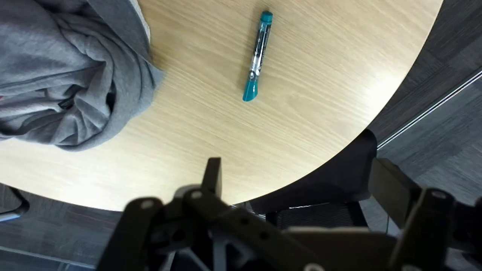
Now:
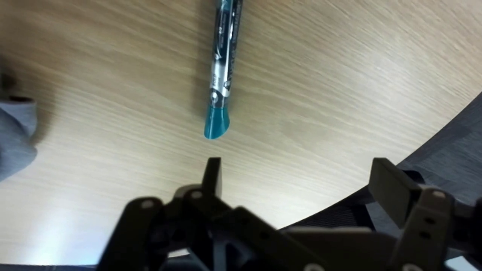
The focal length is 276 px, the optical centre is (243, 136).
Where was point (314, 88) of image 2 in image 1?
[305, 75]
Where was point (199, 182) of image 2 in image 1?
[233, 138]
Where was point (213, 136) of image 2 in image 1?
[247, 99]
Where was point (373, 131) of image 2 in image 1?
[343, 106]
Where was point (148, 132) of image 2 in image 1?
[210, 98]
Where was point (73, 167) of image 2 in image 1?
[160, 121]
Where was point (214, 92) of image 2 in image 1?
[252, 72]
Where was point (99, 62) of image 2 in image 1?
[195, 54]
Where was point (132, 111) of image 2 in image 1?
[204, 84]
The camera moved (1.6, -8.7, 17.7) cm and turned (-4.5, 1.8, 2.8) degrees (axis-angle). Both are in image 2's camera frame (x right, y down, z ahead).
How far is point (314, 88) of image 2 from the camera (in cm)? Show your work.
Match in image 1: (305, 75)
Lens distortion: small
Corrected for the turn = (305, 75) rotated by (4.5, -1.8, -2.8) degrees = (294, 49)
Disparity in y = 49 − 88 = -39 px
Pixels from centre = 49 − 136 = -87 px
Depth = (focal length × move down − pixels from centre × move ahead) / disparity = (276 × (-8.7) − (-87) × 17.7) / (-39) = (-2401.2 − (-1539.9)) / (-39) = -861.3 / (-39) = 22.1 cm
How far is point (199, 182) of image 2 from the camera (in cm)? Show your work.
Match in image 1: (233, 138)
Lens distortion: small
Corrected for the turn = (233, 138) rotated by (4.5, -1.8, -2.8) degrees = (224, 117)
Disparity in y = 117 − 182 = -65 px
Pixels from centre = 117 − 136 = -19 px
Depth = (focal length × move down − pixels from centre × move ahead) / disparity = (276 × (-8.7) − (-19) × 17.7) / (-65) = (-2401.2 − (-336.3)) / (-65) = -2064.9 / (-65) = 31.8 cm
